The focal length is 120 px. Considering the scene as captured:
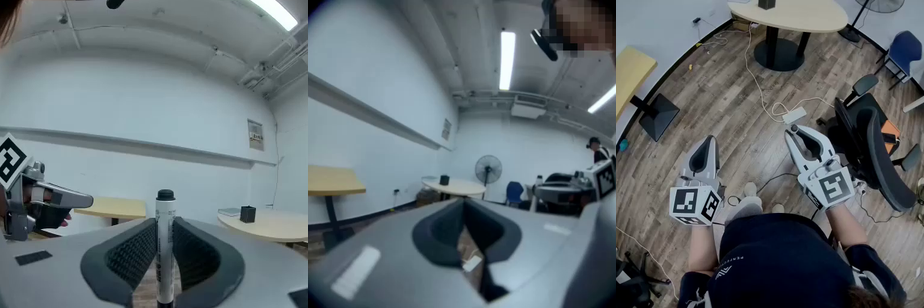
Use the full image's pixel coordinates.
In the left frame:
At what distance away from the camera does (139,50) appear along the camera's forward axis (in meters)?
1.743

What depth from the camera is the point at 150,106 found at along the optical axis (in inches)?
62.28

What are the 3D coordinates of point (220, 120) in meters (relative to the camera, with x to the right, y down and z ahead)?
(1.005, -0.515, 1.673)

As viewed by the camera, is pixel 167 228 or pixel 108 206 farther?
pixel 108 206

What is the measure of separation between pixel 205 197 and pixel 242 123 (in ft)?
4.500

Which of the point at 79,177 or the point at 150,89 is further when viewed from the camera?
the point at 150,89

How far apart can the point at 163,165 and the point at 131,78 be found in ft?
4.404

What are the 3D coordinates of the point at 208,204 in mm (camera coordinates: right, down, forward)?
(778, 732, 1589)

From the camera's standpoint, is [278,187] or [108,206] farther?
[278,187]

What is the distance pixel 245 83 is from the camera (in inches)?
74.85

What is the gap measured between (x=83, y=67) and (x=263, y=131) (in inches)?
130.18

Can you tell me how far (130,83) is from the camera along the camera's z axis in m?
1.612

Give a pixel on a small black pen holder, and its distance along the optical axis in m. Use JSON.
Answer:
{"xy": [247, 214], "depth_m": 0.714}

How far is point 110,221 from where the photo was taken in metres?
1.375

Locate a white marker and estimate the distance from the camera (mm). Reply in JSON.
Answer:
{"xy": [165, 258], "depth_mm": 92}

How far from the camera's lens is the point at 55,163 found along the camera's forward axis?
1459 millimetres

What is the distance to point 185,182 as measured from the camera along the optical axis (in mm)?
1606

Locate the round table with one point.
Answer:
(274,228)

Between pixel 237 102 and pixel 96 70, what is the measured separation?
2374 millimetres

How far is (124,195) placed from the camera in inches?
59.00
